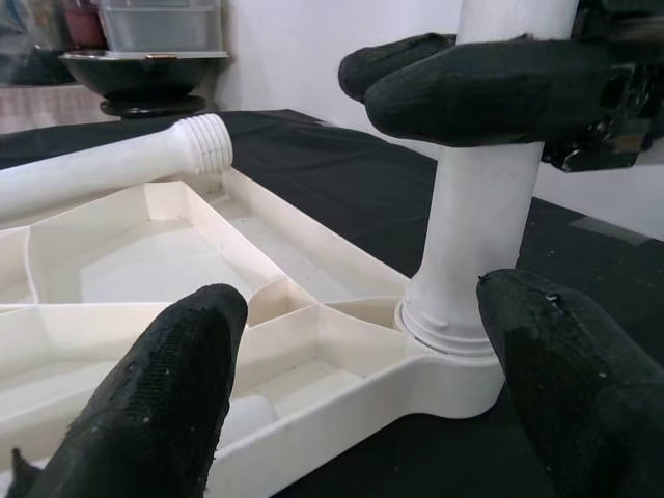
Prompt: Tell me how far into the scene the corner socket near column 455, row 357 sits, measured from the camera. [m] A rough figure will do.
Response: 0.18 m

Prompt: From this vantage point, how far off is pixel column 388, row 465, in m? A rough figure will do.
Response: 0.17 m

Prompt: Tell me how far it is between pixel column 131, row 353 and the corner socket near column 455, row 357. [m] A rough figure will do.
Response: 0.14 m

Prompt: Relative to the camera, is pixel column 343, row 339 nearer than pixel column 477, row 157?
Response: no

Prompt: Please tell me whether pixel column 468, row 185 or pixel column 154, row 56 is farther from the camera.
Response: pixel column 154, row 56

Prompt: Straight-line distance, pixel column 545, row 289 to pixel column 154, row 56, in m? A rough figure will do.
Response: 0.99 m

